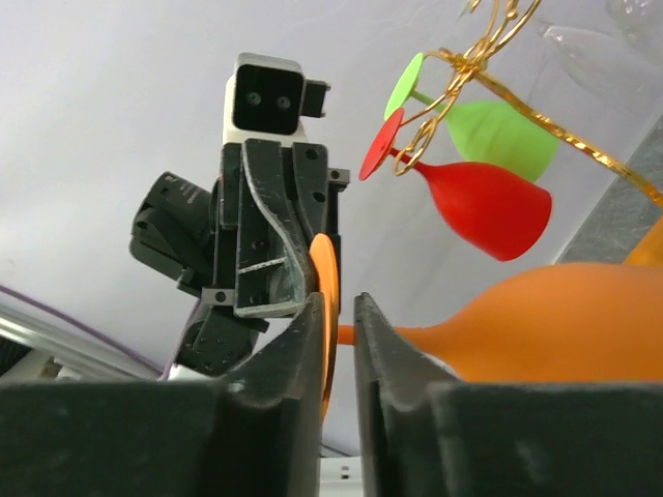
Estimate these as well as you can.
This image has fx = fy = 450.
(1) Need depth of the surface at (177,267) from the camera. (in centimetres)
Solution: 34 centimetres from the camera.
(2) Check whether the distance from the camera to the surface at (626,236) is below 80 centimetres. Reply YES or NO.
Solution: YES
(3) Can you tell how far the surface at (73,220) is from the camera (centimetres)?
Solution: 71 centimetres.
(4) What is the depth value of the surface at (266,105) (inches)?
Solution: Roughly 11 inches.
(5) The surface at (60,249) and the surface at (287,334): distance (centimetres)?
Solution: Best guess: 75 centimetres.
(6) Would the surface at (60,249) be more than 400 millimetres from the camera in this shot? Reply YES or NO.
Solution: YES
